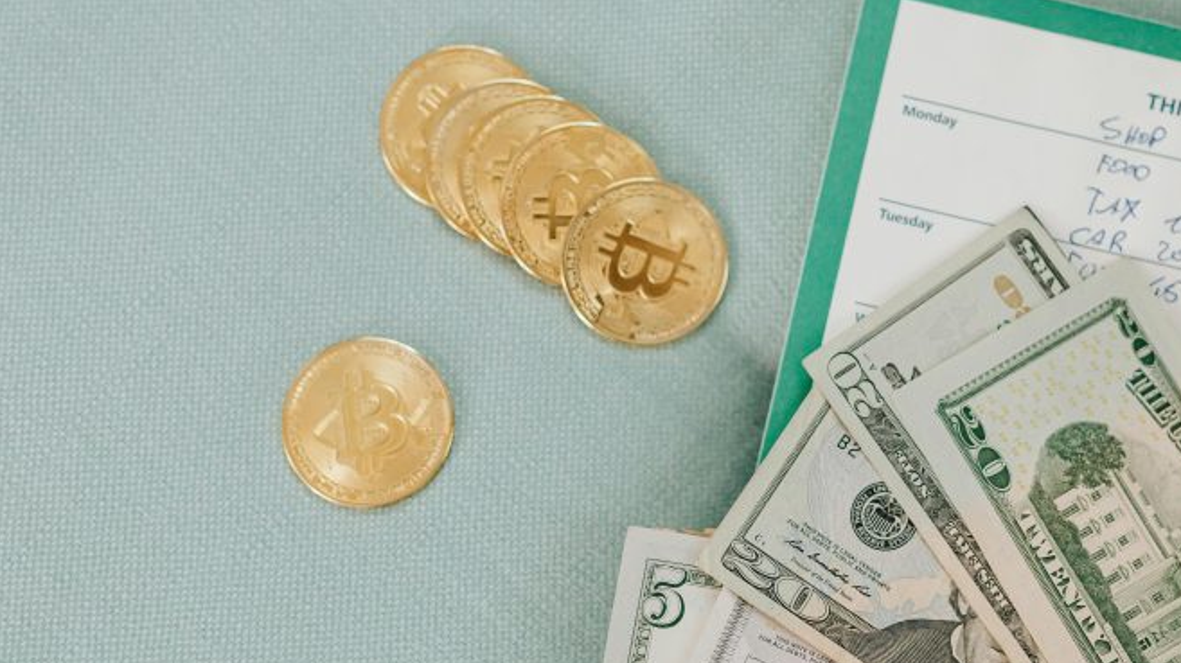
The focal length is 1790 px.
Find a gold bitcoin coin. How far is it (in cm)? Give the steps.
Pixel: (367, 423)
Edge pixels: (293, 471), (437, 374)
Size in pixels = √((437 − 293)² + (471 − 374)²) = 174 px
Real size ≈ 4.0 cm
Distance from the camera = focal length × real size / size in pixels = 1790 × 4.0 / 174 = 41.1 cm
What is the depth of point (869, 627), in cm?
40.6
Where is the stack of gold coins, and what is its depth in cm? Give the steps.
Pixel: (554, 193)
Edge pixels: (396, 79), (712, 311)
Size in pixels = √((712 − 396)² + (311 − 79)²) = 392 px
Real size ≈ 9.1 cm
Distance from the camera = focal length × real size / size in pixels = 1790 × 9.1 / 392 = 41.6 cm
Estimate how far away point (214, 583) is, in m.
0.412
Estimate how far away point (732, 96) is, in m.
0.423
